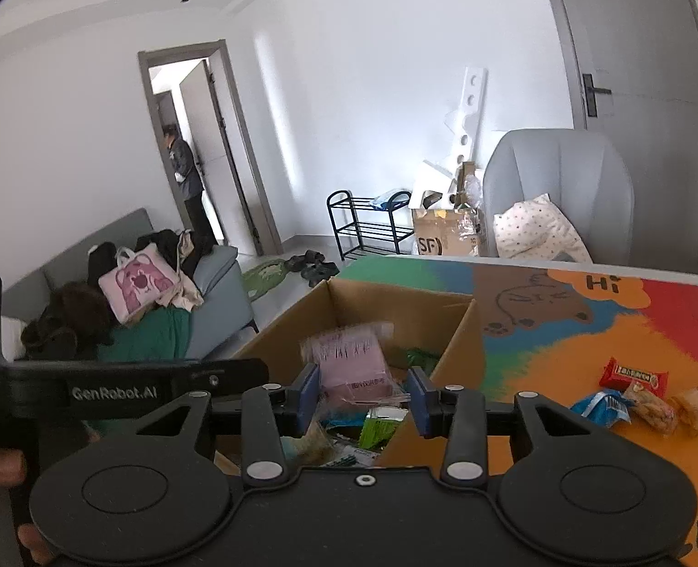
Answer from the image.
Is point [194, 324] set back farther from the camera than the open cardboard box at [356, 304]?
a: Yes
b: No
a
Is point [163, 141] further back in the scene than point [536, 385]?
a: No
b: Yes
b
camera to point [214, 108] distance pls
a: 2.7 feet
b: 15.2 feet
c: 8.5 feet
d: 4.8 feet
c
distance from camera to point [385, 124]?
a: 6.8 feet
b: 4.4 feet
a
